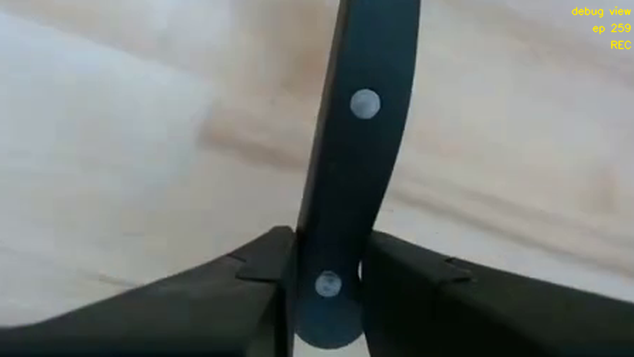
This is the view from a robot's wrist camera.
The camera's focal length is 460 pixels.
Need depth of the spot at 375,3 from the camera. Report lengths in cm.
About 8.9 cm.
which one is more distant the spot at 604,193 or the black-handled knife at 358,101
The spot at 604,193.
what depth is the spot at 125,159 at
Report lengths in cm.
About 13.7 cm.
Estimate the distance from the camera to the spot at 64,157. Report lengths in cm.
About 13.3 cm.
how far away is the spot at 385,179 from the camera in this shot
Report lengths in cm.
About 9.8 cm.
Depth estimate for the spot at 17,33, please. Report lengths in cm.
About 12.6 cm.
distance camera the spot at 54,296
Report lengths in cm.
About 13.9 cm.
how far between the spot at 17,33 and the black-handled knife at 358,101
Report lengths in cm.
About 10.4 cm.
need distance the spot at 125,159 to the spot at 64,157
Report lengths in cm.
About 1.8 cm.
